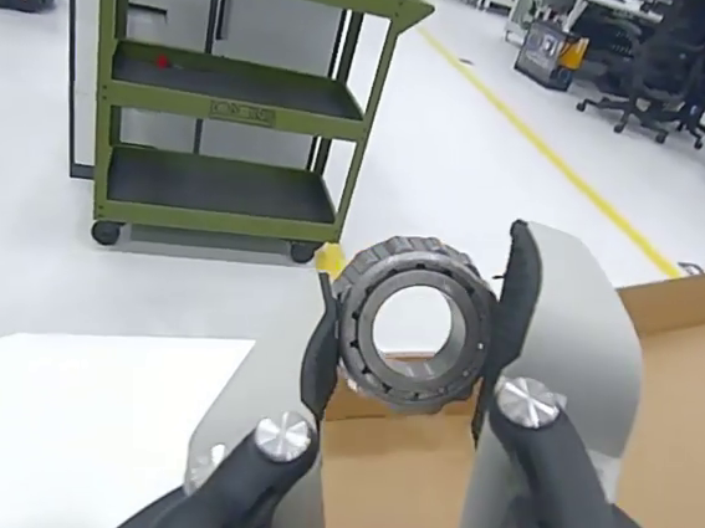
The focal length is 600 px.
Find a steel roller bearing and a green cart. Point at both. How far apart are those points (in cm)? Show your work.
Steel roller bearing: pixel (397, 265), depth ≈ 11.9 cm
Green cart: pixel (142, 188), depth ≈ 151.3 cm
Difference across the image ≈ 66.1 cm
Depth difference = 151.3 − 11.9 = 139.4 cm
Straight-line distance = √(difference across the image² + depth difference²) = √(66.1² + 139.4²) = 154.3 cm
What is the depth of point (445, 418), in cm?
50.3
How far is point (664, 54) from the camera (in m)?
3.093
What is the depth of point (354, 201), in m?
1.947
